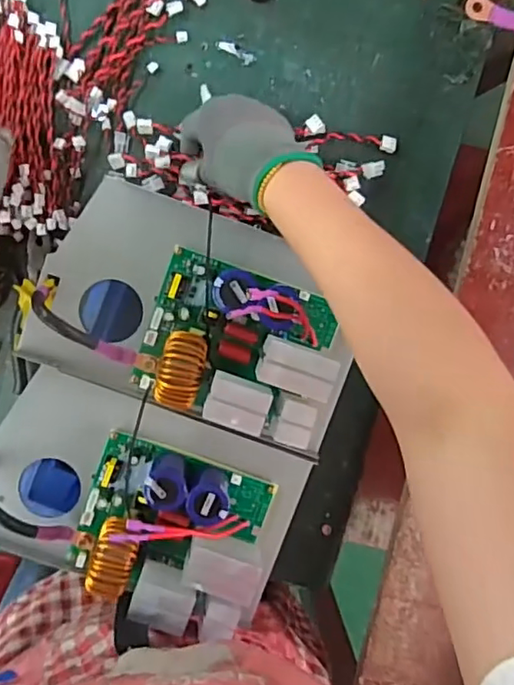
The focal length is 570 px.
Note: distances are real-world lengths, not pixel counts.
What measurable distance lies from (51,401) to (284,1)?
1.401 ft

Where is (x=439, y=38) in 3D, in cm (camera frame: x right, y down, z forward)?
(17.3, -28.8, 53.6)

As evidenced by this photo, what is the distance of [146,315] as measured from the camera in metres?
0.485

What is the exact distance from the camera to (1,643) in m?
0.611

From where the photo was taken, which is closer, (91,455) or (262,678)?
(262,678)

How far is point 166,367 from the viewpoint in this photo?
1.432 feet

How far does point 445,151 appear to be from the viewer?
552mm

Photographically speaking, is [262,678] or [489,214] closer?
[262,678]

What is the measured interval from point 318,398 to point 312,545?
10.29 inches

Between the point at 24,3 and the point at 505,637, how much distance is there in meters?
0.598

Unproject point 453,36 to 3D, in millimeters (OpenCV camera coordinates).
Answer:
(186, -289, 534)

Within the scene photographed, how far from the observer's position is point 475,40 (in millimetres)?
532

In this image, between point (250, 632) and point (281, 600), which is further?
point (281, 600)

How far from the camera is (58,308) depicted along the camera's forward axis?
48.4 cm

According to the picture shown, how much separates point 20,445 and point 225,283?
0.235m

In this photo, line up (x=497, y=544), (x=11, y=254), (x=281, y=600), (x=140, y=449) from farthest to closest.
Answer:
1. (x=281, y=600)
2. (x=11, y=254)
3. (x=140, y=449)
4. (x=497, y=544)

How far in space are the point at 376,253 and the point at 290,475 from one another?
22.7cm

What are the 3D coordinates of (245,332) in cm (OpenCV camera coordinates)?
(-1.0, -0.8, 47.0)

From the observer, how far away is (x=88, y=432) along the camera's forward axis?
19.54 inches

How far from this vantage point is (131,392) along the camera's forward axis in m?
0.486

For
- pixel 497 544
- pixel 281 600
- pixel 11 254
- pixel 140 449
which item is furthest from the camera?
pixel 281 600

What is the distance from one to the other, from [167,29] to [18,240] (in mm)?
247

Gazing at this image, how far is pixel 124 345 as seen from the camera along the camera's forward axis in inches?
18.65
